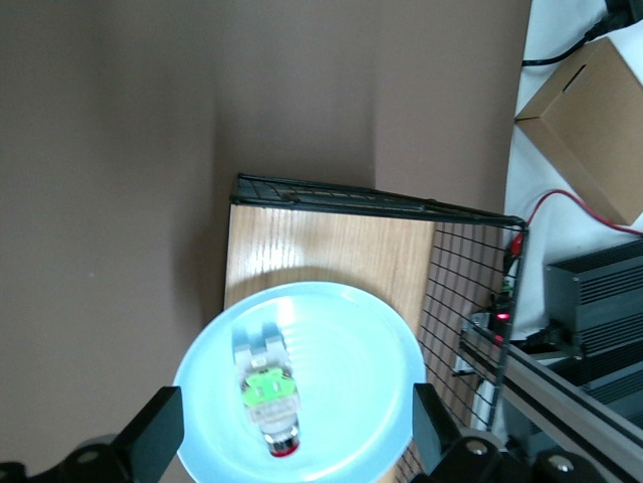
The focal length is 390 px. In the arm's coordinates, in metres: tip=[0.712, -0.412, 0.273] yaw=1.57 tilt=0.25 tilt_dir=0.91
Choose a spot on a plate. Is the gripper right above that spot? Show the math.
Plate: at (356, 356)
Where the gripper would land: (277, 300)
Error right in the picture ≈ 0.059 m
Error up in the picture ≈ -0.057 m
Picture right, in the arm's axes = (cos(yaw), sin(yaw)) = (cos(1.57), sin(1.57)) = (0.001, 1.000)
Picture up, in the arm's axes = (-sin(yaw), cos(yaw)) = (-1.000, 0.001)
Move = error right × picture right + error up × picture up = 0.059 × (0.001, 1.000) + (-0.057) × (-1.000, 0.001) = (0.057, 0.059) m
Goal = tip + move = (0.712, -0.412) + (0.057, 0.059) = (0.769, -0.353) m
Distance to move = √(0.057² + 0.059²) = 0.082 m
Lined up (within 0.02 m)? 0.082 ≥ 0.02, so no
